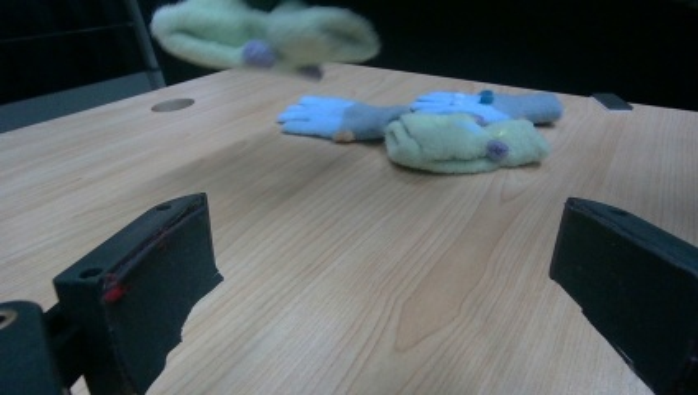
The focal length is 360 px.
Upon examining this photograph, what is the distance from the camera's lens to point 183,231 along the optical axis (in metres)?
0.078

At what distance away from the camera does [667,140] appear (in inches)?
11.48

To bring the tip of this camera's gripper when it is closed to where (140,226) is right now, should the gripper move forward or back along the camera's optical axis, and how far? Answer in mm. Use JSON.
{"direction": "back", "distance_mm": 39}

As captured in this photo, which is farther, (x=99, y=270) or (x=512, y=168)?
(x=512, y=168)

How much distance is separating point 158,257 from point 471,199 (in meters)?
0.196

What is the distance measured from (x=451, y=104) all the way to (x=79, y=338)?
1.129 feet

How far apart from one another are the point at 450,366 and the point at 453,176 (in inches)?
5.72

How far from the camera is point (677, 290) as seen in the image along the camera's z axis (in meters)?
0.061

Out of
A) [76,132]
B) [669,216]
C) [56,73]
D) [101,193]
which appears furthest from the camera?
[56,73]

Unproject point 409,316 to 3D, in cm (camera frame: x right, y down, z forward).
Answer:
(2.7, 5.2, 15.5)

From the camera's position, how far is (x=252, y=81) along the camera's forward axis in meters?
0.497

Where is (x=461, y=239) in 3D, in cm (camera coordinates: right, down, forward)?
(6.3, 2.3, 19.6)

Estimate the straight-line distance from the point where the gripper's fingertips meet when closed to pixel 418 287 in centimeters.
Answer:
7.1

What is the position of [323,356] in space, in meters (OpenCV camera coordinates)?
(-0.009, 0.063, 0.141)

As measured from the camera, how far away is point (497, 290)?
0.165 m

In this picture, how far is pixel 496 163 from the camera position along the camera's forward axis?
0.258 meters

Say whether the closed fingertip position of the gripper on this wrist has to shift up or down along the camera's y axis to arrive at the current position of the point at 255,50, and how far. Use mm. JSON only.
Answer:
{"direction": "up", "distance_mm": 82}

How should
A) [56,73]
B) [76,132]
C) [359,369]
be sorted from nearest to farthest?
[359,369] → [76,132] → [56,73]

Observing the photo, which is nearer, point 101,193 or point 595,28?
point 101,193

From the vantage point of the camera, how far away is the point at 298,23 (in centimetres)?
17.5

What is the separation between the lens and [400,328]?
5.92 inches

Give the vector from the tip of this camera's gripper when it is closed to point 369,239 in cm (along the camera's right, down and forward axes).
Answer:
(0.2, 1.7, 8.8)

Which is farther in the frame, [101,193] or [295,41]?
[101,193]

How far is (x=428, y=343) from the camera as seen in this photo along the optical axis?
0.144m

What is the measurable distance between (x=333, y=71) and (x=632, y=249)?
48.6 centimetres

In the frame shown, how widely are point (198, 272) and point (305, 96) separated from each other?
0.369 meters

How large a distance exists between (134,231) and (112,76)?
1793 millimetres
